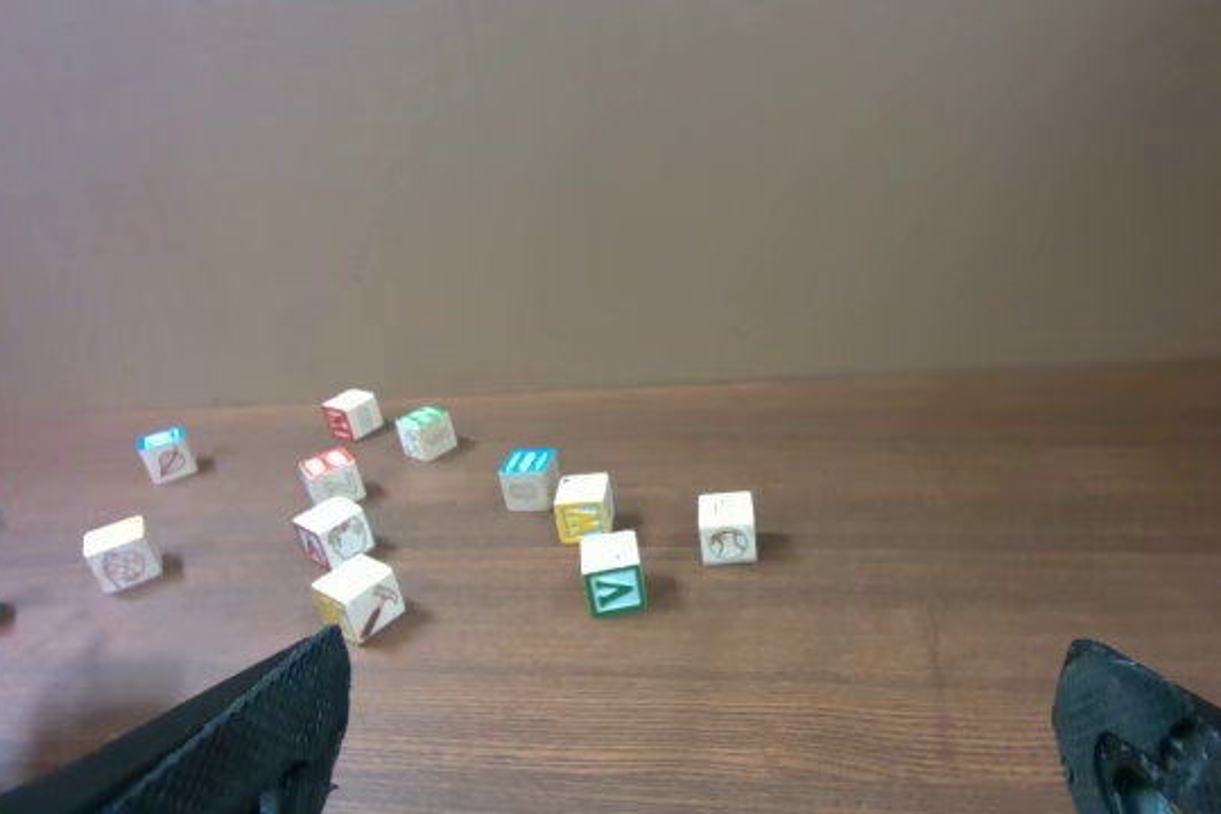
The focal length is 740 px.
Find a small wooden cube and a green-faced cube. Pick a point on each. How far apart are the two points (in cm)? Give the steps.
Small wooden cube: at (356, 591), depth ≈ 36.8 cm
Green-faced cube: at (611, 568), depth ≈ 36.8 cm
Difference in the image plane ≈ 13.0 cm
Depth difference = 36.8 − 36.8 = 0.0 cm
Straight-line distance = √(difference in the image plane² + depth difference²) = √(13.0² + 0.0²) = 13.0 cm
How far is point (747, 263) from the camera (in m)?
0.587
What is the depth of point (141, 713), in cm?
34.6
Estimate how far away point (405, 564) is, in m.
0.435
